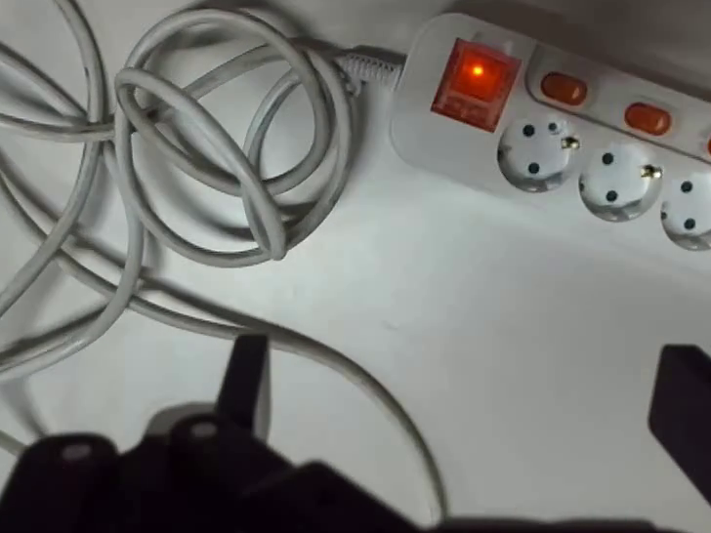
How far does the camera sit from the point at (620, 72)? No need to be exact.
14 inches
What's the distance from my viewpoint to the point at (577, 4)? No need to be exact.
15 inches
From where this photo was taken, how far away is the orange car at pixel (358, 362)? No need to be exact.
I can't find the orange car in this picture.
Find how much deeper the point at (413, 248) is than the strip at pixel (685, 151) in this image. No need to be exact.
2 inches
